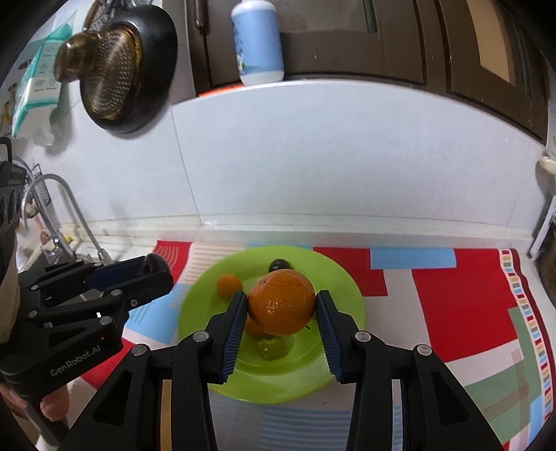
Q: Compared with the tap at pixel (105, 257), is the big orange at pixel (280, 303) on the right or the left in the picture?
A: right
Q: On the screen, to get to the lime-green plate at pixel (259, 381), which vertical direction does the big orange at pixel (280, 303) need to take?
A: down
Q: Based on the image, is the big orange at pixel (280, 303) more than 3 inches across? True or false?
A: false
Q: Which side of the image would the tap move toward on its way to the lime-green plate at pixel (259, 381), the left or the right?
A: right
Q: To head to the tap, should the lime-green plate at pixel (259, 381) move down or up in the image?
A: up
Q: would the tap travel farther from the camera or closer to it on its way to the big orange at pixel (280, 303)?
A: closer
